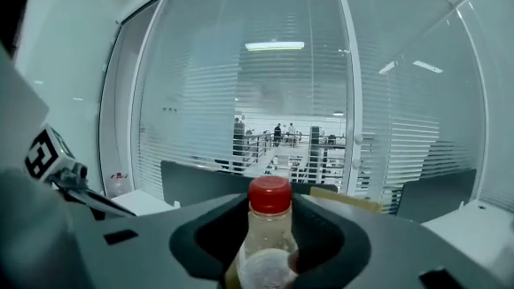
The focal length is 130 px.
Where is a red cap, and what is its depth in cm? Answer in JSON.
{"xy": [269, 195], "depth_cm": 9.5}
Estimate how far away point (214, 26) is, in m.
0.593
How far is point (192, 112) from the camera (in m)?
0.623
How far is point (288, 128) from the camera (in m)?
0.541
